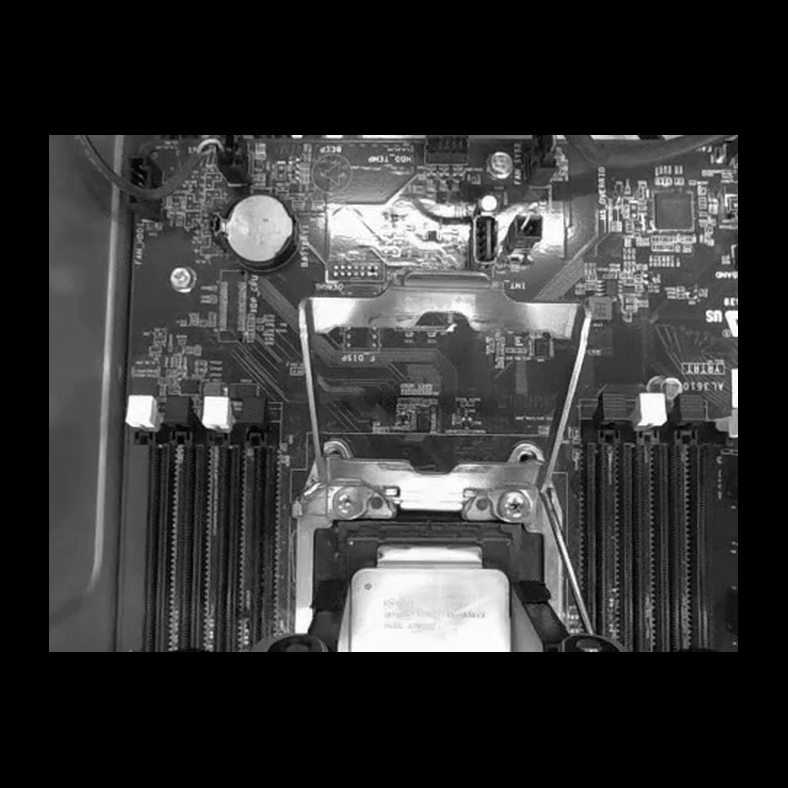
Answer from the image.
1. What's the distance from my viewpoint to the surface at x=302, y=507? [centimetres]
approximately 16.5 cm
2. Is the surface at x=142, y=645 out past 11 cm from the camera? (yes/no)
yes
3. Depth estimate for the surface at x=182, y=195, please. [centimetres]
approximately 17.3 cm
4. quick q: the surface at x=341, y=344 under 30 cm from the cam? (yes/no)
yes
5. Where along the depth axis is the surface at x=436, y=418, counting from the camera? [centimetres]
approximately 16.8 cm
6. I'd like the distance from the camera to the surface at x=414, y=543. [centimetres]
approximately 16.2 cm
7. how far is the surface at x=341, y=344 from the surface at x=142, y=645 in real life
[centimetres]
approximately 10.3 cm
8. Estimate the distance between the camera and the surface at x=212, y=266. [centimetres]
approximately 17.2 cm
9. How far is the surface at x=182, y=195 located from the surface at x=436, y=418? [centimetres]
approximately 10.2 cm
